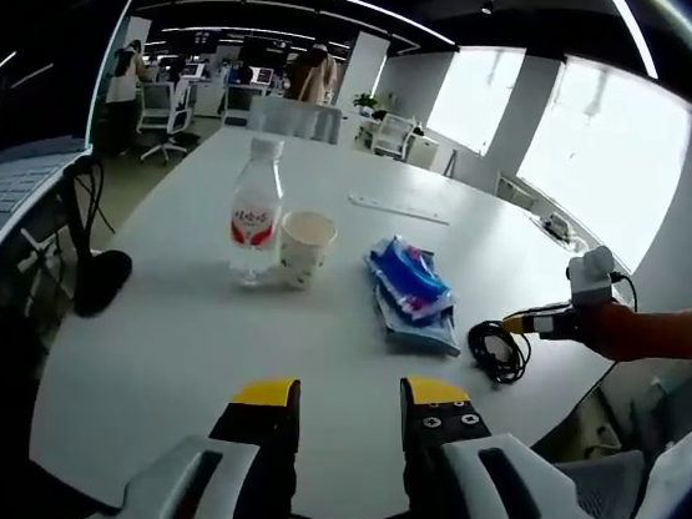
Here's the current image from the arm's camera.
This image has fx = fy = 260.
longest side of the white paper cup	94 millimetres.
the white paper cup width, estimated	53 millimetres.
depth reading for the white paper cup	340 millimetres.
